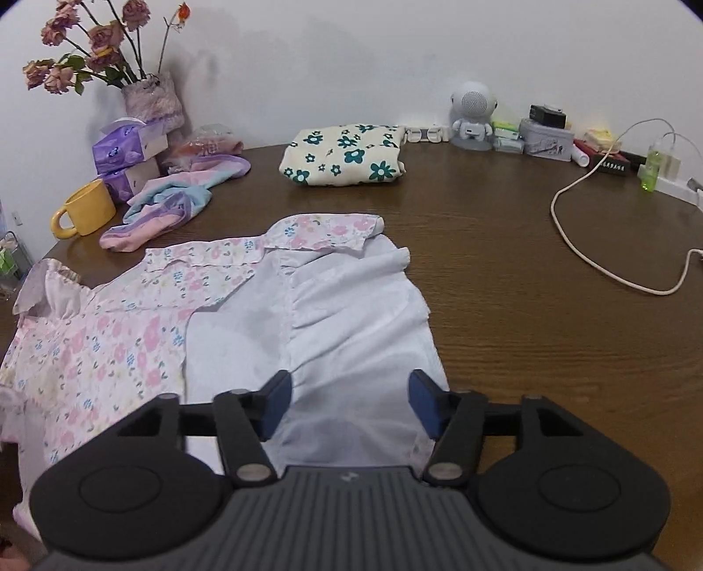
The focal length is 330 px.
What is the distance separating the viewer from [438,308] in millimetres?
258

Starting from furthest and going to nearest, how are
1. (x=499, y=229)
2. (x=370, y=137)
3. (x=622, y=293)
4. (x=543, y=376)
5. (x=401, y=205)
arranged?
(x=370, y=137)
(x=401, y=205)
(x=499, y=229)
(x=622, y=293)
(x=543, y=376)

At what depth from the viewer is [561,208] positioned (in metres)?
0.366

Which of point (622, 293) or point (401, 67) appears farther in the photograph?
point (401, 67)

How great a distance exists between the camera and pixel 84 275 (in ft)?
1.187

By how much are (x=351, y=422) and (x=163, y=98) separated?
2.394 feet

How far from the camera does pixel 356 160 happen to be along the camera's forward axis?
0.408 m

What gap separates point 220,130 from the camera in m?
0.599

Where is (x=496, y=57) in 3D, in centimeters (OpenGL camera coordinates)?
(27.8, 46.4, -46.0)

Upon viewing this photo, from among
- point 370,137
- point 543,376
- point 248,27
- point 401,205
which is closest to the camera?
point 543,376

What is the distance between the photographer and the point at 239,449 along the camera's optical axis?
0.065m

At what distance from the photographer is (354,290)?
0.255 meters

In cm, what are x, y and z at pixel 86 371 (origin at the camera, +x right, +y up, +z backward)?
(-24.8, -6.8, -22.8)

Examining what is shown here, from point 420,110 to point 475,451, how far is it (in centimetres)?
66.1

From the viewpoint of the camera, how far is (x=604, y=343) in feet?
0.688

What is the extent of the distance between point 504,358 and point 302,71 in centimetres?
63.6

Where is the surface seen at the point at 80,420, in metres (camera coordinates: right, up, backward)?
(-0.227, -0.102, -0.191)

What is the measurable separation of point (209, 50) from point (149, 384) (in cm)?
69.6

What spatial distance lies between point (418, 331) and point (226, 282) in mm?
187

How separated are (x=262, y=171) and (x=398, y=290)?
0.395 meters

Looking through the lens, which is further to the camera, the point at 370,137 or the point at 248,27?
the point at 248,27

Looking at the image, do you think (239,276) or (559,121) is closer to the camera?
(239,276)

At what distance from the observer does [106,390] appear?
21.3 cm
